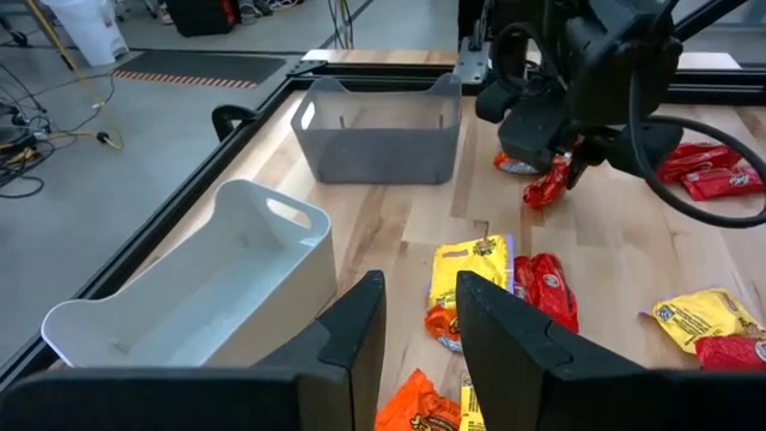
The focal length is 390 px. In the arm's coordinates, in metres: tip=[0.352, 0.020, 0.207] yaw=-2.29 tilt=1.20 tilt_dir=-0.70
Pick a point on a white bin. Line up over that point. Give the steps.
White bin: at (204, 287)
Where the gripper would land: below the picture
Gap right in the picture ≈ -0.207 m
Gap up in the picture ≈ 0.176 m
Picture right, in the arm's axes = (cos(yaw), sin(yaw)) = (cos(-2.29), sin(-2.29)) = (-0.659, -0.752)
Picture up, in the arm's axes = (-sin(yaw), cos(yaw)) = (0.752, -0.659)
Move = gap right × picture right + gap up × picture up = -0.207 × (-0.659, -0.752) + 0.176 × (0.752, -0.659) = (0.269, 0.040) m
Goal = tip + move = (0.352, 0.020) + (0.269, 0.040) = (0.621, 0.060) m
Length of the move = √(0.269² + 0.040²) = 0.272 m
Lined up already (within 0.02 m)? 0.272 ≥ 0.02, so no
